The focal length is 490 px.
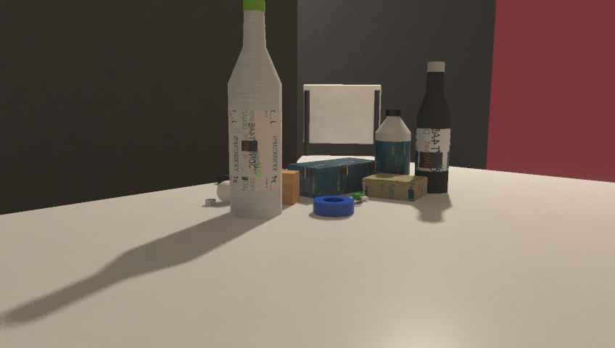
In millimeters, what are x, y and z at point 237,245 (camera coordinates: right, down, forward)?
(-80, 81, 555)

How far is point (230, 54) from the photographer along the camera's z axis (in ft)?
4.441

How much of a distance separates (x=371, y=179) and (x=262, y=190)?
23.2 centimetres

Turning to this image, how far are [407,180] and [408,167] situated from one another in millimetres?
121

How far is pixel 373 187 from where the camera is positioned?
0.830m

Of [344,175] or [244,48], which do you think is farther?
[344,175]

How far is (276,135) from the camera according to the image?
67.8 centimetres

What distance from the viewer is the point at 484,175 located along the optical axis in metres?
1.088

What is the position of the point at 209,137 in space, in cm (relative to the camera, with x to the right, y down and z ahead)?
(-26.6, -10.0, 133.0)

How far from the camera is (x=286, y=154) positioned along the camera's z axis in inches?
61.47

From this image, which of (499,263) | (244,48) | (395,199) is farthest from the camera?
(395,199)

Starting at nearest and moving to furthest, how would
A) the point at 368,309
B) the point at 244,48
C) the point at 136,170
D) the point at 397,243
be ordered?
1. the point at 368,309
2. the point at 397,243
3. the point at 244,48
4. the point at 136,170

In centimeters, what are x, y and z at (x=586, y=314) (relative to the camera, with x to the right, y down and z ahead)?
(21.7, 10.9, 38.0)

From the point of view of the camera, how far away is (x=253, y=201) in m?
0.675

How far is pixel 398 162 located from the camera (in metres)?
0.919

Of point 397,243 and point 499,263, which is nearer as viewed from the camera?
point 499,263

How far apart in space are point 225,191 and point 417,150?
0.352m

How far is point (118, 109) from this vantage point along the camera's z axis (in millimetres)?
1128

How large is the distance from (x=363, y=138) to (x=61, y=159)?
1837 millimetres

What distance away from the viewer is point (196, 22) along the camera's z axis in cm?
126.0

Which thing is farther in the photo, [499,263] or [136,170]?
[136,170]

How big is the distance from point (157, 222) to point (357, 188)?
372 millimetres

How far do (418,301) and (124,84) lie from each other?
94.7cm
